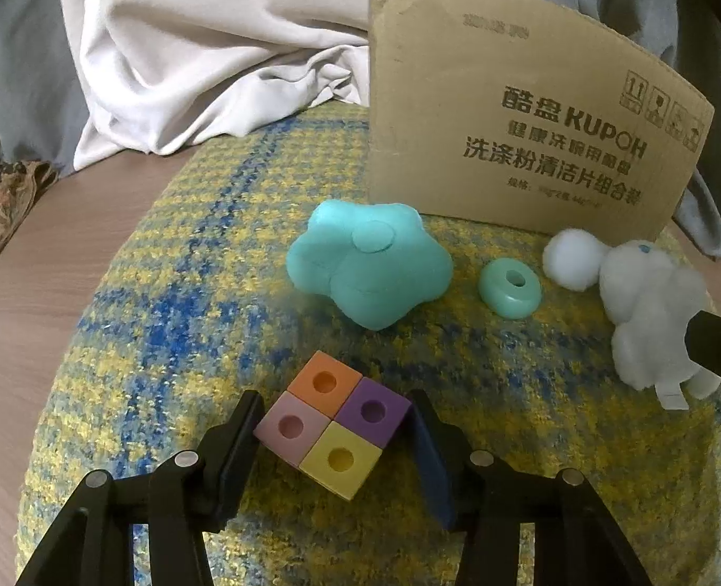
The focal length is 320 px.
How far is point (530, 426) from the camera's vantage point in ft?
0.379

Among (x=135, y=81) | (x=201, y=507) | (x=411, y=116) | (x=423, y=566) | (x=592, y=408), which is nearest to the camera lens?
(x=201, y=507)

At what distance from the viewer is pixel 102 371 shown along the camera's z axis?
125 millimetres

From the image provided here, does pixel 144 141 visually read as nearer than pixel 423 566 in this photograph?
No

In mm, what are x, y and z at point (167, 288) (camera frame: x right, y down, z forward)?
(-110, -4, 162)

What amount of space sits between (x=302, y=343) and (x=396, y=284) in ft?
0.159

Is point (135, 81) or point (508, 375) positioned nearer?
point (508, 375)

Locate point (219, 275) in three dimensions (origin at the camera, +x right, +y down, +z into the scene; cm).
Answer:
(-7.9, -1.1, 16.9)

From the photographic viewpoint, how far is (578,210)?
0.175 metres

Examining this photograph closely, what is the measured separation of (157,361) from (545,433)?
0.595 ft

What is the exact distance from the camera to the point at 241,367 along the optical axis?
0.432 feet

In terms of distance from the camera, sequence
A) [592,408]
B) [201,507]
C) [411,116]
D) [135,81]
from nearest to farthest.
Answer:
[201,507] → [592,408] → [411,116] → [135,81]

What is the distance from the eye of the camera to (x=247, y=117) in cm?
30.2

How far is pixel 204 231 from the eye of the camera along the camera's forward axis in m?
0.195

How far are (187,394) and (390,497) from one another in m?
0.095

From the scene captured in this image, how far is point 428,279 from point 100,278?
0.215m

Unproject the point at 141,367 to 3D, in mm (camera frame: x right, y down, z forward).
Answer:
(-106, 35, 128)

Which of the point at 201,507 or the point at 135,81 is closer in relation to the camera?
the point at 201,507

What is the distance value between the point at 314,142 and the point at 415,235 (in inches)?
7.34

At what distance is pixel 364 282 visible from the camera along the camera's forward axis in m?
0.138

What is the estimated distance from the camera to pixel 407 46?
0.394 ft

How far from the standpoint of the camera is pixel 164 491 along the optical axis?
54mm

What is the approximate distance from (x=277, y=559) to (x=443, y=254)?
14.5 cm
